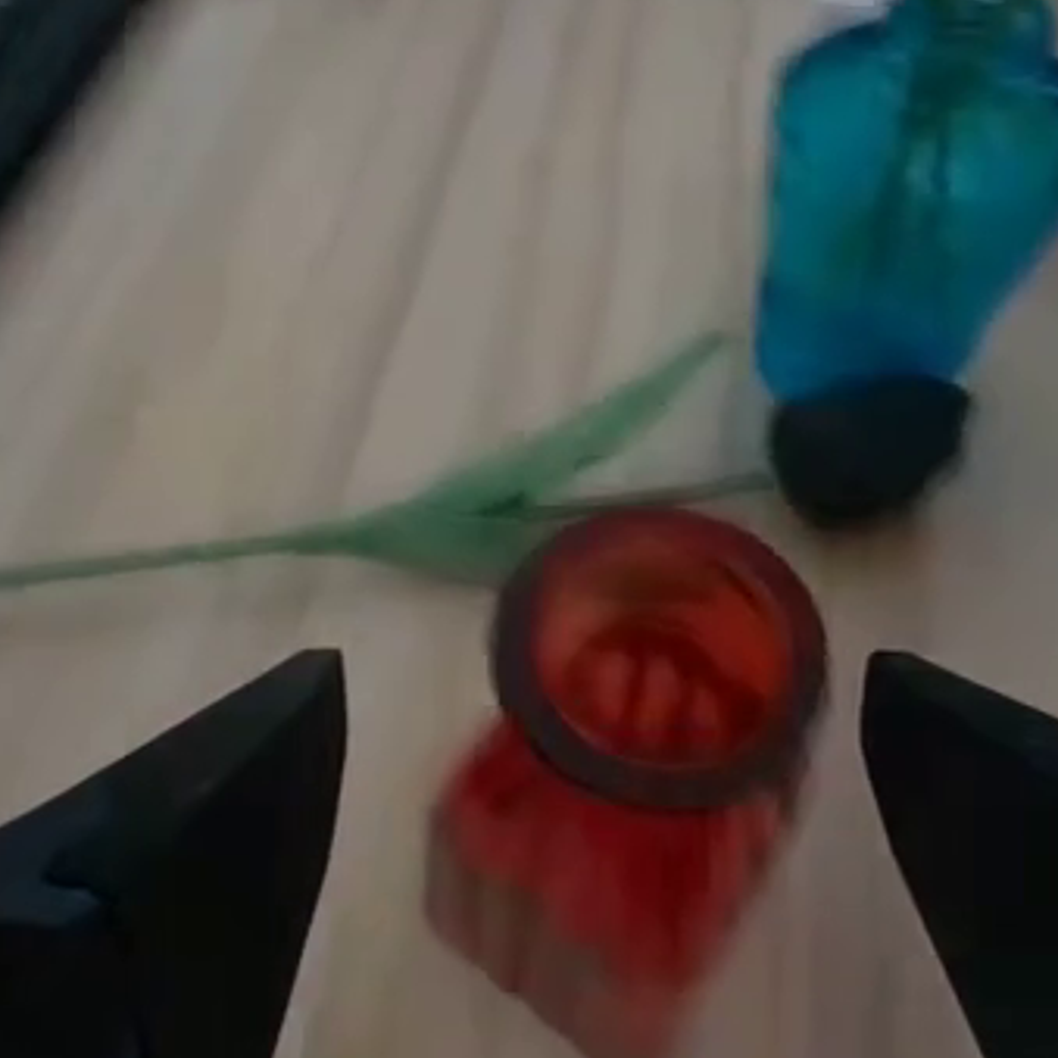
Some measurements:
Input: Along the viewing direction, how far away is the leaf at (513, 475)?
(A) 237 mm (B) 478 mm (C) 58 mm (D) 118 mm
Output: A
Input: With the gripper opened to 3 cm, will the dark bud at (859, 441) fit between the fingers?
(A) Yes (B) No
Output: B
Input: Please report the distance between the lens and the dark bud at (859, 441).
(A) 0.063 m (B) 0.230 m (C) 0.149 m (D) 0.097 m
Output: B
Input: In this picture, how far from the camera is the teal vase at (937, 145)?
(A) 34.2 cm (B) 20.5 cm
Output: B
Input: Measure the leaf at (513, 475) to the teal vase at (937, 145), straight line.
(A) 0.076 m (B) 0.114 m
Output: B
